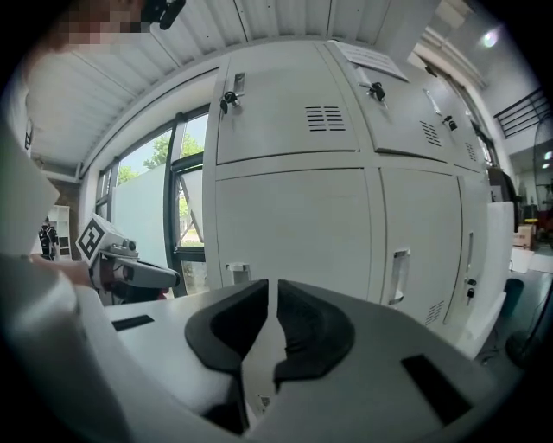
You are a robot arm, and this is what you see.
Query: how far is it the point at 337,103 to the point at 369,227
1: 13.7 in
2: 9.6 in
Result: 2: 9.6 in
Query: The point at 377,143: how much farther than the point at 352,301?
1: 7.4 in
2: 4.7 in
Result: 2: 4.7 in
Query: How far is the point at 364,181 from me, looking through this camera?
1: 7.4 in
2: 12.2 in
3: 4.5 in
4: 2.8 in
Result: 1: 7.4 in
Query: What is the distance between the camera and the point at 337,103?
1: 12.7 in
2: 4.6 in
3: 7.6 in
Result: 3: 7.6 in
